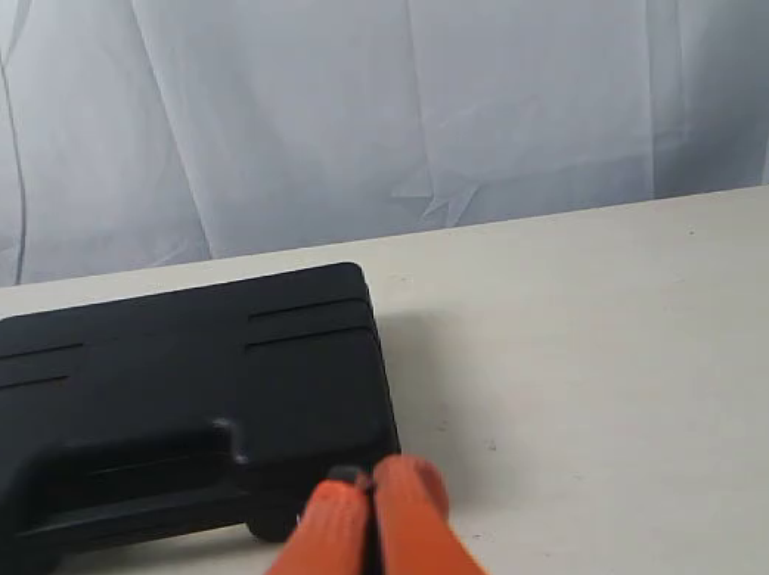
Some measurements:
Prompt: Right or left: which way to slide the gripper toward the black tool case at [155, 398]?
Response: left

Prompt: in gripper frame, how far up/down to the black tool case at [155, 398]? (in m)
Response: down by 0.109 m

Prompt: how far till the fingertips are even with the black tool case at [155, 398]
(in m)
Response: 0.264 m

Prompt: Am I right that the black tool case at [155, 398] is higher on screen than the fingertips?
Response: yes

